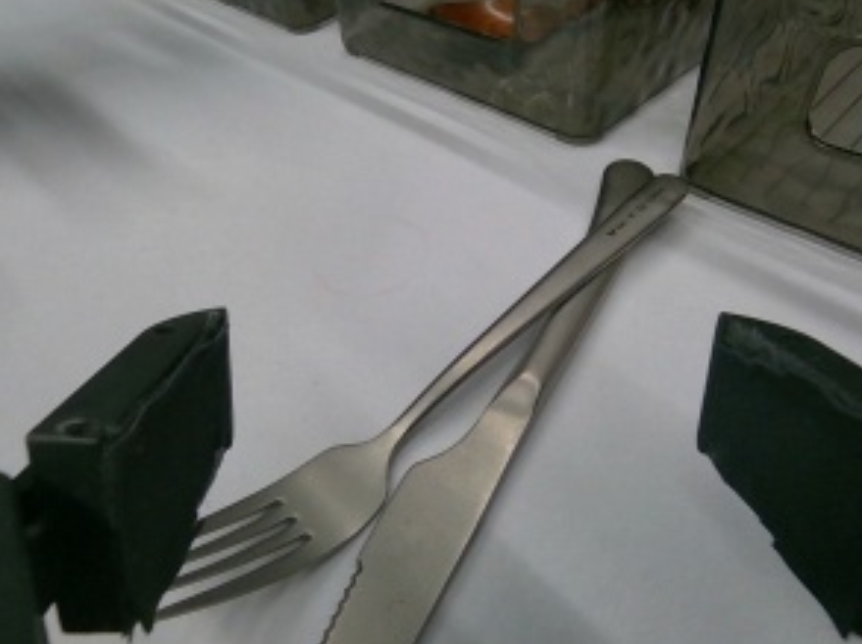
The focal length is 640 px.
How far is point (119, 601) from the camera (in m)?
0.068
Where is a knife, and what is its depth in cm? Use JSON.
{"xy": [419, 542], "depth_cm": 14.2}
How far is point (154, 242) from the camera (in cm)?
23.1
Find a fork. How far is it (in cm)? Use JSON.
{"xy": [286, 524], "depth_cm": 14.7}
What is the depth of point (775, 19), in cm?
16.9
